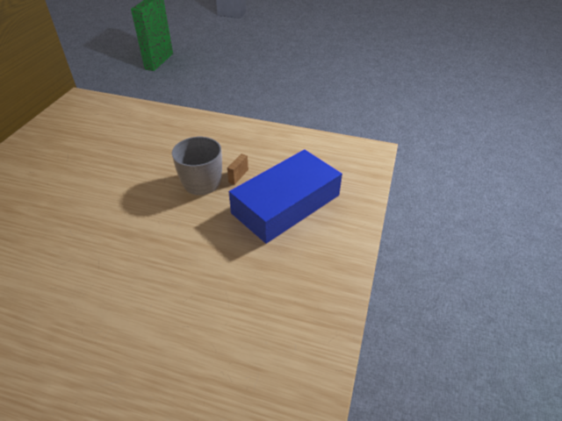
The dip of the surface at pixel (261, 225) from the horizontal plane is 90 degrees.
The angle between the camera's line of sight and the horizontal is 45 degrees.
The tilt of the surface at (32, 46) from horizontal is 90 degrees.
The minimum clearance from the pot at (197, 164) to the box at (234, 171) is 1.1 centimetres.
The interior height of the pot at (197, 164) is 9.3 centimetres.
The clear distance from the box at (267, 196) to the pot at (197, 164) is 7.4 centimetres.
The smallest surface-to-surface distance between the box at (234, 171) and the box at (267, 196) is 7.0 centimetres.
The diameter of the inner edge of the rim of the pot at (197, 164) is 10.4 centimetres.
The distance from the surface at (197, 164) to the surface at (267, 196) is 24.2 centimetres.
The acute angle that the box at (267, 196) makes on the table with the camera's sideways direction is 42 degrees.
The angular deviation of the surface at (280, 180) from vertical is 90 degrees.
